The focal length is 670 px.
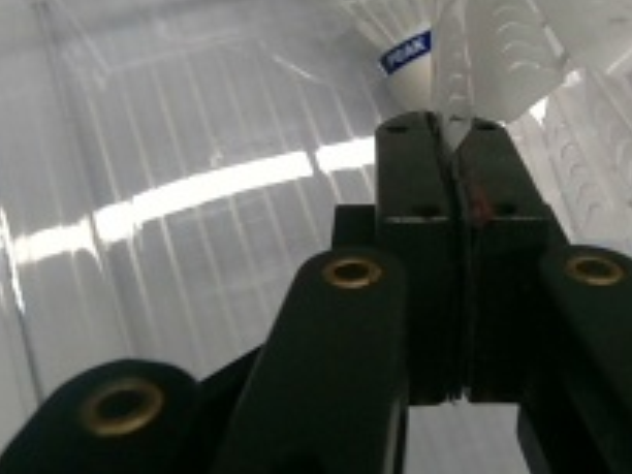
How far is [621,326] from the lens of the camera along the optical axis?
0.068 metres

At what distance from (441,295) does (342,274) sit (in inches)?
0.59

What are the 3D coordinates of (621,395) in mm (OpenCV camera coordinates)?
(28, 14, 59)

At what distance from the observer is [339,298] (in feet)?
0.250

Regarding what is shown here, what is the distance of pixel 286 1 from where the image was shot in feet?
1.035

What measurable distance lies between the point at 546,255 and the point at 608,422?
2.6cm

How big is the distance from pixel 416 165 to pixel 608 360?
48 millimetres

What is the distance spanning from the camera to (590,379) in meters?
0.065

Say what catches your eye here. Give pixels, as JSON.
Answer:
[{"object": "clear plastic tray", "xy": [7, 224]}]

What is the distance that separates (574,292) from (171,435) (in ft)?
0.148

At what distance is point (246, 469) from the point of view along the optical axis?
56mm

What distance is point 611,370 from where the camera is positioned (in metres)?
0.062

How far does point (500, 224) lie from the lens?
0.275 ft

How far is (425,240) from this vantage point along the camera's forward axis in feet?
0.287

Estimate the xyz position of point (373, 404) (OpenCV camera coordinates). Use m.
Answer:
(0.005, 0.015, 0.061)
